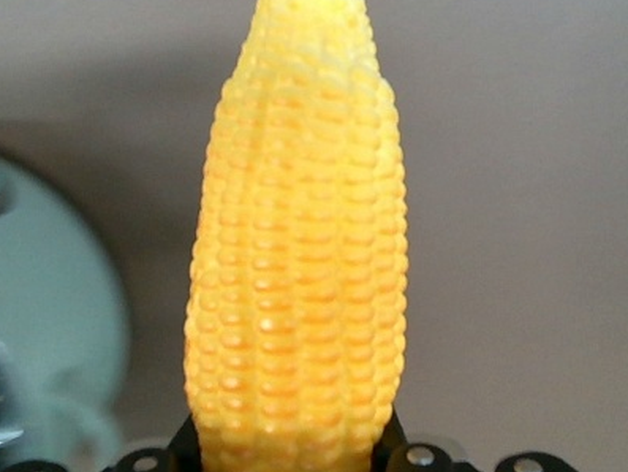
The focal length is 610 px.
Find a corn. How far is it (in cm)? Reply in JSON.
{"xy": [295, 328], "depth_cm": 11.5}
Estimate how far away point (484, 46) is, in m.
0.362
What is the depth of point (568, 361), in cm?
42.0
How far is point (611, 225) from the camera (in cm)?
38.9
